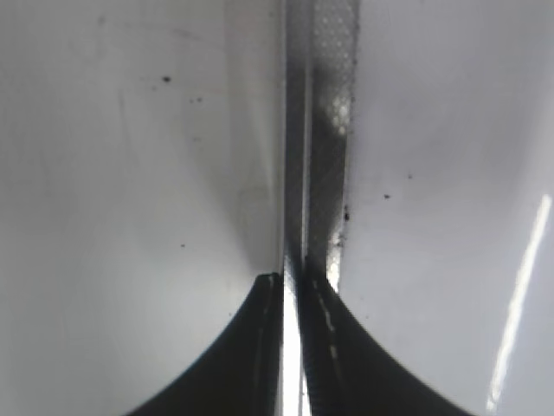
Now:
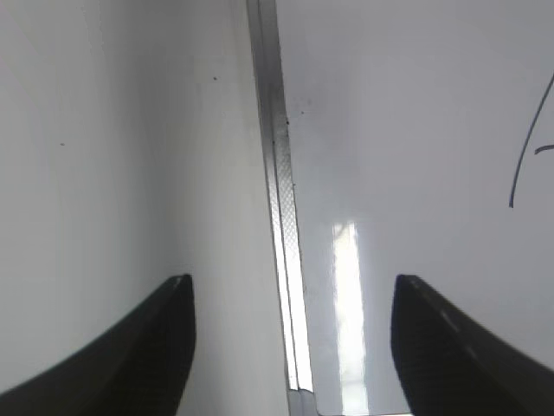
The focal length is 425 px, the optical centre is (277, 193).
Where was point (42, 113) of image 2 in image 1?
out of view
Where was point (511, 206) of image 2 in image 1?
out of view
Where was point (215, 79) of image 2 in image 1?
[183, 85]
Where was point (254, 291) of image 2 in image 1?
out of view
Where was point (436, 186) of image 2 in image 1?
out of view
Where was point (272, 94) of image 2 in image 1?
[326, 136]
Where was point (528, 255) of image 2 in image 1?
out of view
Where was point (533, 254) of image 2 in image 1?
out of view
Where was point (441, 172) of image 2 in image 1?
out of view
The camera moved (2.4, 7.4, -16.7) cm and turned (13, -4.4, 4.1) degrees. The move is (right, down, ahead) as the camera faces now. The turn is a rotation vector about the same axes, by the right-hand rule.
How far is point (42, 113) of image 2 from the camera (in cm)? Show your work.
In image 1: out of view, so can't triangulate
Depth by eye ~ 28.3 cm
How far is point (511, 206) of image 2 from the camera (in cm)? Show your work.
In image 1: out of view, so can't triangulate
Depth by eye ~ 28.7 cm
